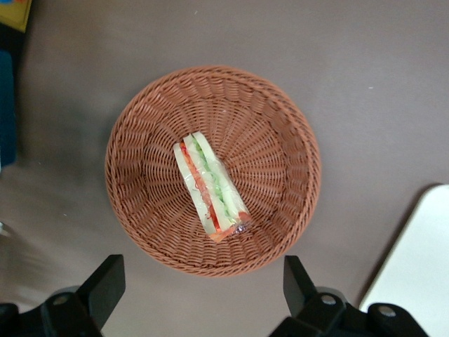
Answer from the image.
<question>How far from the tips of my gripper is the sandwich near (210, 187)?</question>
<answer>Something like 16.9 cm.</answer>
